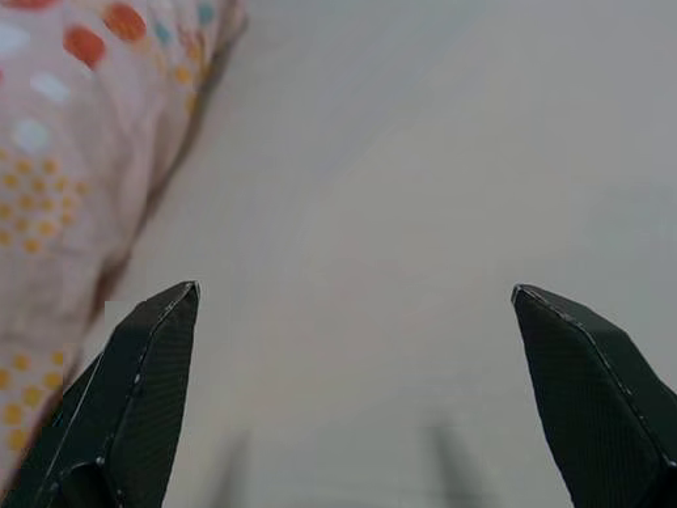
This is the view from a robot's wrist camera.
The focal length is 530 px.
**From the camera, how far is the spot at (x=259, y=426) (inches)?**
About 8.8 inches.

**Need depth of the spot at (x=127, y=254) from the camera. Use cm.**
About 33.7 centimeters.

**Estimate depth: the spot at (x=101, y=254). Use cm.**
About 31.2 centimeters.

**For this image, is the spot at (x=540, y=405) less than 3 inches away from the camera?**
No.

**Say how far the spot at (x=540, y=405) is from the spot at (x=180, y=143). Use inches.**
About 13.9 inches.

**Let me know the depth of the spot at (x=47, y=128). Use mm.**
About 290 millimeters.

